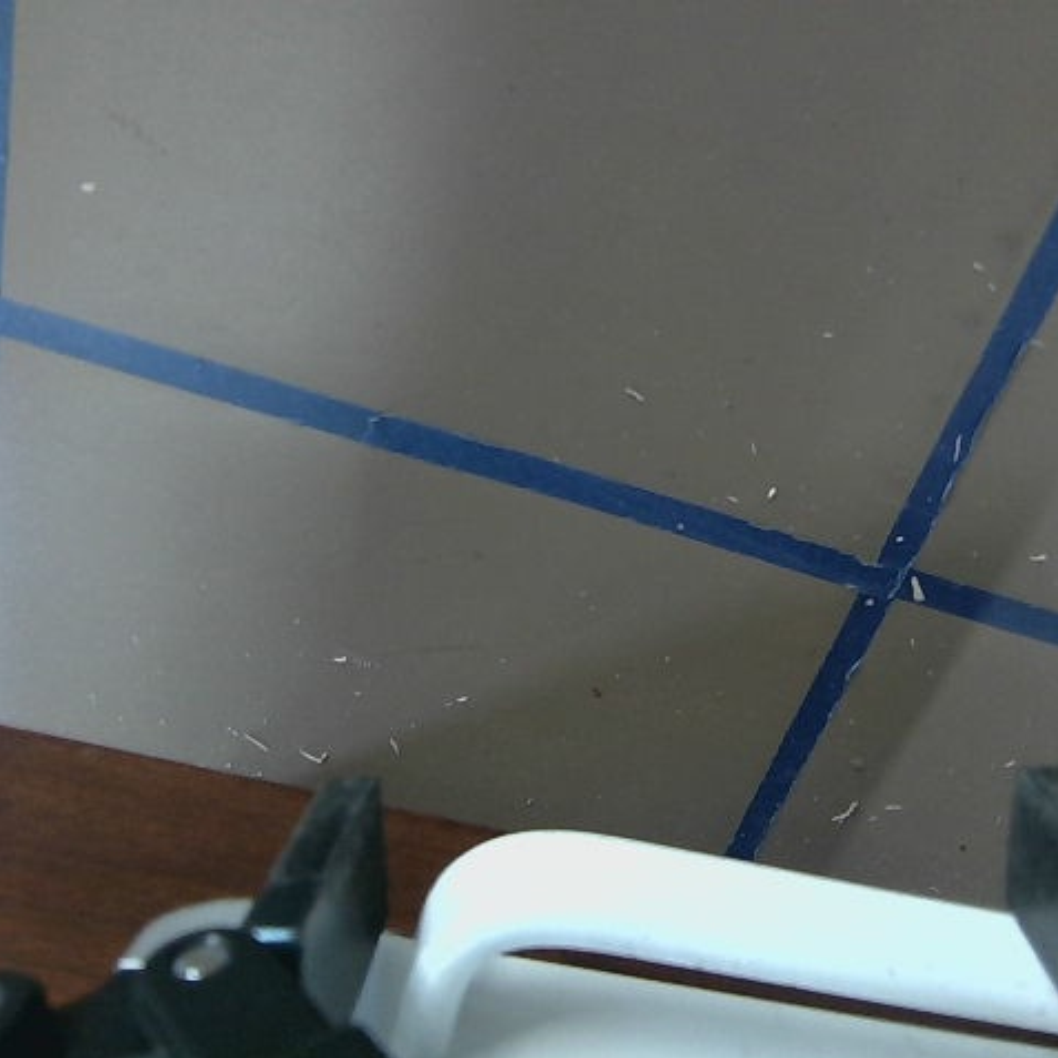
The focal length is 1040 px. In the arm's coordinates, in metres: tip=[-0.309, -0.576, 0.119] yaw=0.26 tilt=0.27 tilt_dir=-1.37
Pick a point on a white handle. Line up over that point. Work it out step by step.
White handle: pixel (622, 899)
Where the gripper would land: (678, 464)
Gap right in the image: about -0.011 m
Gap up in the image: about -0.011 m
Image right, in the arm's axes = (cos(yaw), sin(yaw)) = (cos(0.26), sin(0.26)) = (0.966, 0.257)
Image up, in the arm's axes = (-sin(yaw), cos(yaw)) = (-0.257, 0.966)
Move = gap right * image right + gap up * image up = -0.011 * (0.966, 0.257) + (-0.011) * (-0.257, 0.966) = (-0.008, -0.013) m
Goal = tip + move = (-0.309, -0.576) + (-0.008, -0.013) = (-0.317, -0.589) m
Length of the move = sqrt((-0.008)^2 + (-0.013)^2) = 0.015 m
Lined up to begin with (within 0.02 m)? 0.015 < 0.02, so yes
